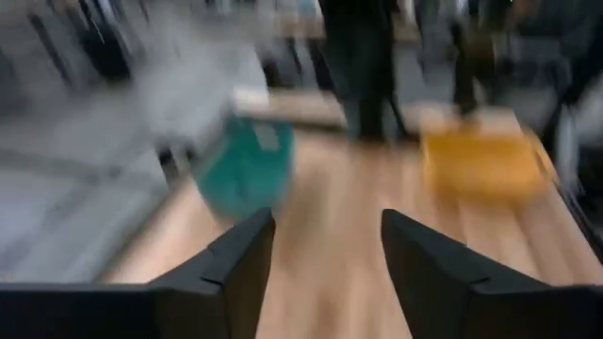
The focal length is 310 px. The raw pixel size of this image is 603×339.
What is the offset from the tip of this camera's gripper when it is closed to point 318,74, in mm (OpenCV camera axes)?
(5, -113, 185)

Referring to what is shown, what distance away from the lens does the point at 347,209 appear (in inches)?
21.72

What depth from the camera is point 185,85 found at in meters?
3.161

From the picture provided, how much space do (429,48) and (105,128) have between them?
287.2 centimetres

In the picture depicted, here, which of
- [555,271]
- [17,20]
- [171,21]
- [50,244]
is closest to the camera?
[555,271]

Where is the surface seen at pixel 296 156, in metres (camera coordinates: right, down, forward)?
(-0.016, -0.034, 0.680)

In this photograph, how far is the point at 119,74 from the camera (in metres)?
3.231

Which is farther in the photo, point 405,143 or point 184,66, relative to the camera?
point 184,66

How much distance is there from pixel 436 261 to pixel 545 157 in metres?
0.603

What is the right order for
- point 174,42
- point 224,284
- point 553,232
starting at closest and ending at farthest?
point 224,284 → point 553,232 → point 174,42

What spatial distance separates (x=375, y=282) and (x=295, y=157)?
1.075 feet

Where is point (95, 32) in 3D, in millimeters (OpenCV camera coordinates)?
(-2039, -1369, 2961)

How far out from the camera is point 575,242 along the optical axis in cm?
47.7

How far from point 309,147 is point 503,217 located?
403 mm

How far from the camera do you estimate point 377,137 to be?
70.5 centimetres

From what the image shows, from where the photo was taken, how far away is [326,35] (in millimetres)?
274

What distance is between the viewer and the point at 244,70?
11.189 feet

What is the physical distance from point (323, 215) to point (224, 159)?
227 mm

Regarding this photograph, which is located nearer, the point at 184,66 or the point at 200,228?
the point at 200,228

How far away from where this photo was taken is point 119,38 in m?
3.093

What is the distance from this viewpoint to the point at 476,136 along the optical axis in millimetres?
607

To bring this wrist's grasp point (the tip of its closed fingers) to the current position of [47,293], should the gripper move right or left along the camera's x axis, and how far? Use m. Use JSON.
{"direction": "left", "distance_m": 0.039}

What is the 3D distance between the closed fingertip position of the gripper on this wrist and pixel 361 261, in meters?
0.386

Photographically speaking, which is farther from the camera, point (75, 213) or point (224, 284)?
point (75, 213)

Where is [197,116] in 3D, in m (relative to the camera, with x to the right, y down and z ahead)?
(-0.920, -0.483, 2.642)

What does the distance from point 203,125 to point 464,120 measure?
2.235 meters

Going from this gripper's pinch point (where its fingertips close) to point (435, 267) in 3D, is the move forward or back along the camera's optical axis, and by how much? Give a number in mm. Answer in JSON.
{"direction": "back", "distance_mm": 39}
